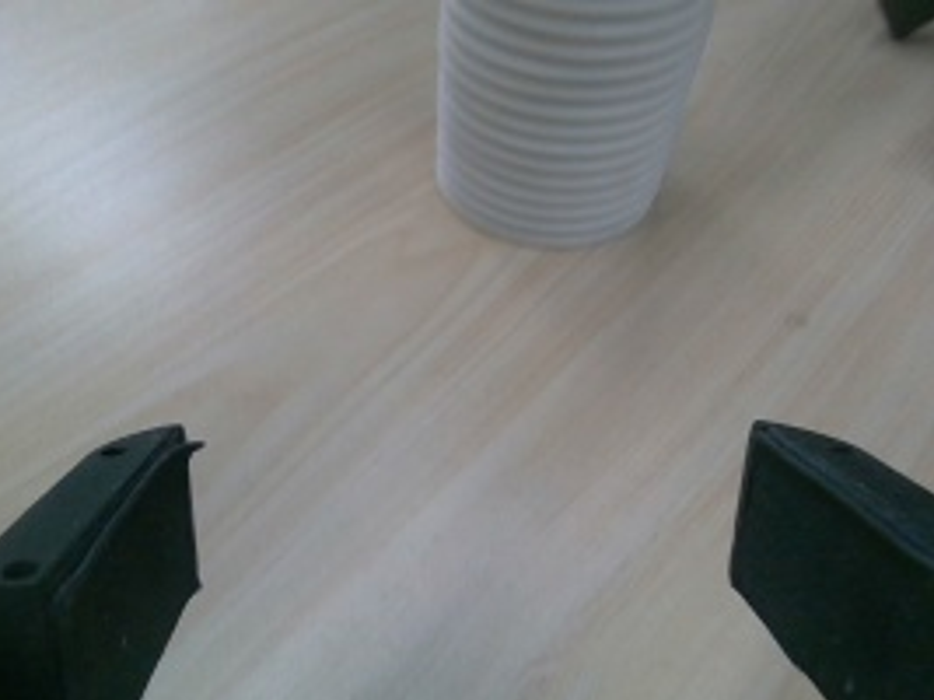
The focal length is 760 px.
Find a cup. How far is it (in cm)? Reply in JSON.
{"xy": [564, 71], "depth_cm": 19.0}
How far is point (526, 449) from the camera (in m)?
0.19
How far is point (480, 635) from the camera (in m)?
0.16
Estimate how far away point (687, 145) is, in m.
0.26
